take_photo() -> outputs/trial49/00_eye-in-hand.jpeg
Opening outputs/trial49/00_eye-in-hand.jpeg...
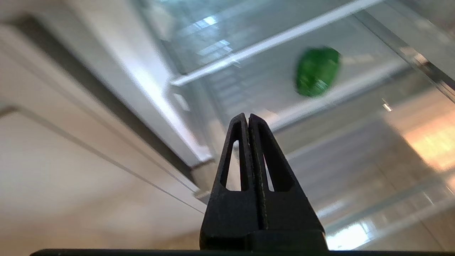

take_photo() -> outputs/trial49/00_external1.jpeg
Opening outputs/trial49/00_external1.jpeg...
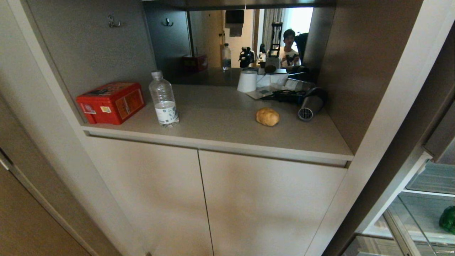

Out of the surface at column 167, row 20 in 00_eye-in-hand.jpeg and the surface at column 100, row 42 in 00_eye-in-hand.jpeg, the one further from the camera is the surface at column 167, row 20 in 00_eye-in-hand.jpeg.
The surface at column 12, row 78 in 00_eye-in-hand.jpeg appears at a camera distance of 25.4 cm.
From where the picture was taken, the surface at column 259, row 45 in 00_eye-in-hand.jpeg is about 36.9 cm away.
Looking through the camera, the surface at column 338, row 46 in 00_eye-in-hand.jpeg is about 54.0 cm away.
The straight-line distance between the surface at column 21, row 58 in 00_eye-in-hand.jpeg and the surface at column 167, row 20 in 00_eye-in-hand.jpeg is 16.3 cm.
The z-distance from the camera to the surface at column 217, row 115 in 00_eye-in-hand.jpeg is 44.4 cm.
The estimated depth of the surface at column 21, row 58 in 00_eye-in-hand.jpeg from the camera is 24.4 cm.
